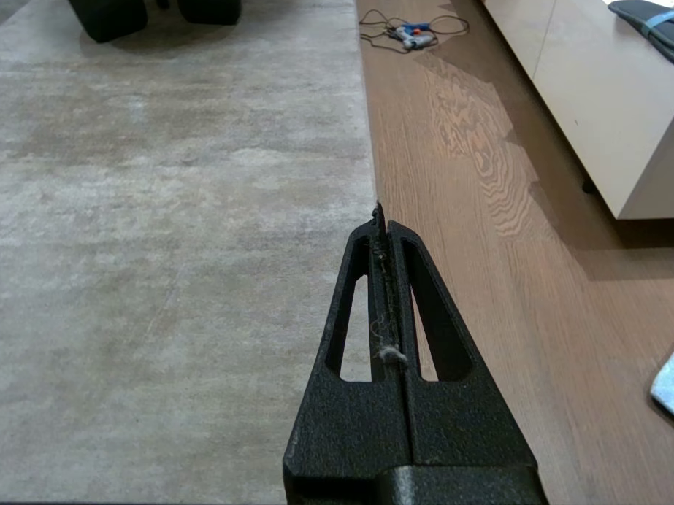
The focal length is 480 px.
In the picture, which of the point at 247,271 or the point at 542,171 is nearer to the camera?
the point at 247,271

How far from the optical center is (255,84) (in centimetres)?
151.7

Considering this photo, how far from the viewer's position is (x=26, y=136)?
4.390 ft

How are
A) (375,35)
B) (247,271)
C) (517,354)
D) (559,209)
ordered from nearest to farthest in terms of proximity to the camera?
1. (517,354)
2. (247,271)
3. (559,209)
4. (375,35)

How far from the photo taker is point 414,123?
1.361 metres

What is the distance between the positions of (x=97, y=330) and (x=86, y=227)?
0.303 meters

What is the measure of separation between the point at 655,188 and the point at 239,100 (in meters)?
1.117

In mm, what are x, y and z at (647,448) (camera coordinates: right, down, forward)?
(492, 311, 731)

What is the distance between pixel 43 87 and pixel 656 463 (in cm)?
185.4

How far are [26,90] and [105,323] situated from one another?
1.032 m

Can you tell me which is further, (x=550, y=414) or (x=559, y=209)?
(x=559, y=209)

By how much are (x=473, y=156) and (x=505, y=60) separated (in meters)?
0.579

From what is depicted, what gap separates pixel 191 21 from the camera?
6.057 feet

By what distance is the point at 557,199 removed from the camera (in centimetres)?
113.3

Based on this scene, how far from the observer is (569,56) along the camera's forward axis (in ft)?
3.536

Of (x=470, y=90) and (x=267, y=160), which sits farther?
(x=470, y=90)

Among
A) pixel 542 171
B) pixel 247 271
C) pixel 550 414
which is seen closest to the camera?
pixel 550 414

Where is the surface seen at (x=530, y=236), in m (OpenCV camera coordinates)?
(0.435, -0.037, 1.056)

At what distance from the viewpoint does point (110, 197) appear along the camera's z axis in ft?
3.800

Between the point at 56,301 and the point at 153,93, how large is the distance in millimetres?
801

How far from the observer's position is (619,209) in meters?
0.921

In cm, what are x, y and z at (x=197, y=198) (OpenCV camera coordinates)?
(-33.7, -13.0, 115.1)

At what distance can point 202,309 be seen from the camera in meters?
0.931
